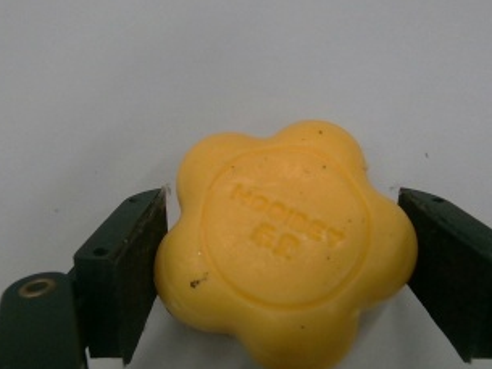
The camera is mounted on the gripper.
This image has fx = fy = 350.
Question: How wide is the yellow flower-shaped soap bar from the gripper's point of view?
1) 0.025 m
2) 0.103 m
3) 0.051 m
Answer: 3

